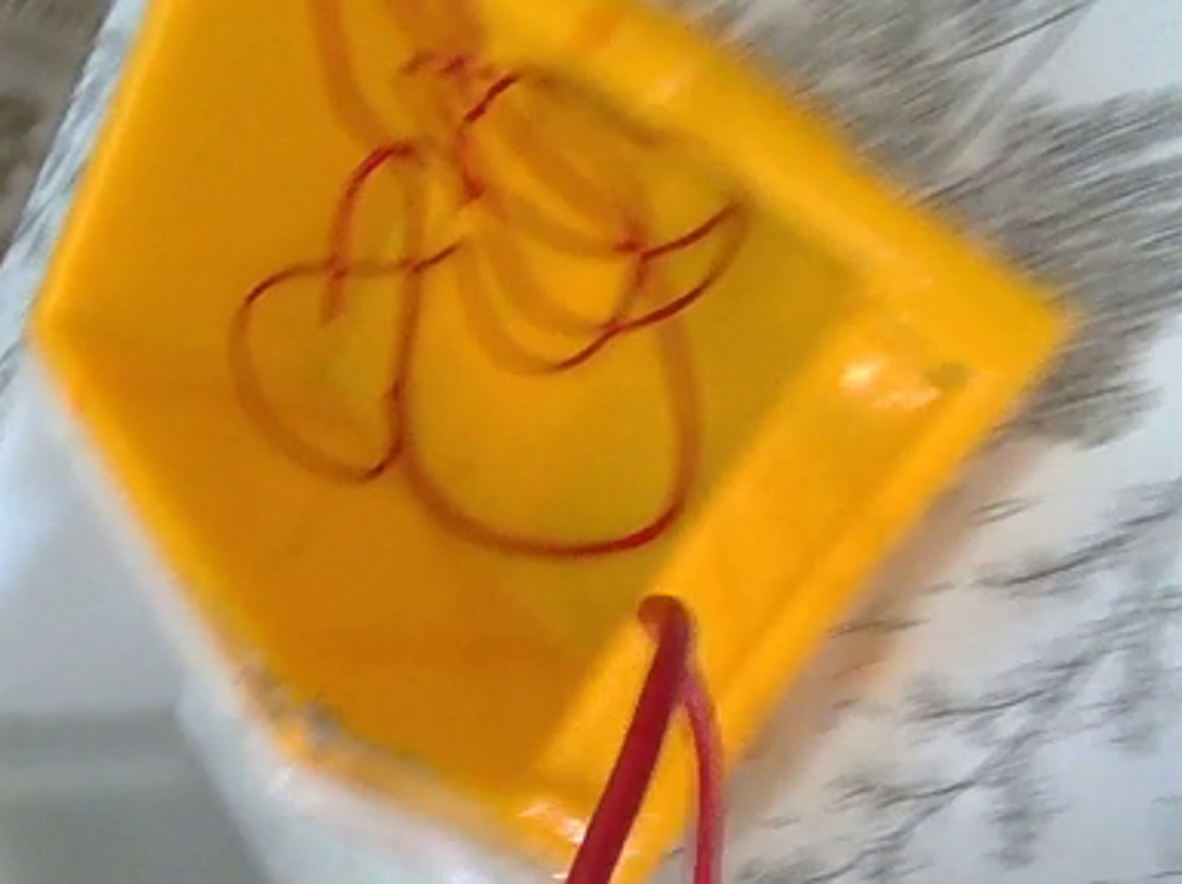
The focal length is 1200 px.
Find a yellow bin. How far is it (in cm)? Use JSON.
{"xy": [474, 320], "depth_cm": 28.0}
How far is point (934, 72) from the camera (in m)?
0.21
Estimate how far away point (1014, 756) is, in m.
0.20
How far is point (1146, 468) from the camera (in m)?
0.18
